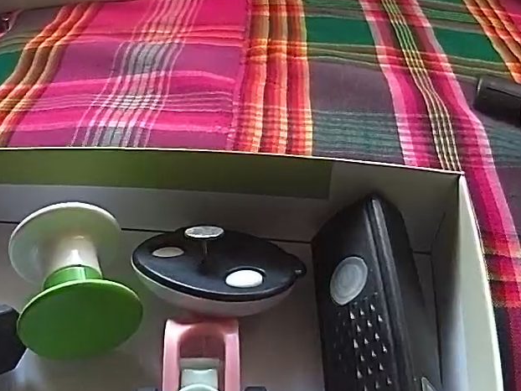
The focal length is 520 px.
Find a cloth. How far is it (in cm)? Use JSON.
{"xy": [282, 64], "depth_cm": 23.2}
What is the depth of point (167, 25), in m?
0.27
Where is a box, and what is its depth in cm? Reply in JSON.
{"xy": [475, 298], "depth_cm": 10.9}
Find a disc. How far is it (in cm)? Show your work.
Position in the image: (216, 263)
Opposite edges: (134, 253), (293, 288)
Size in pixels = sqrt((293 - 134)**2 + (288 - 253)**2) = 163 px
Physical size ~ 4.4 cm
Distance = focal length * physical size / size in pixels = 520 * 4.4 / 163 = 14.0 cm
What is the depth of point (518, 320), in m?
0.14
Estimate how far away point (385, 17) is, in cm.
26.1
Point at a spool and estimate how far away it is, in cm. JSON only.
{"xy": [74, 289], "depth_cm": 12.1}
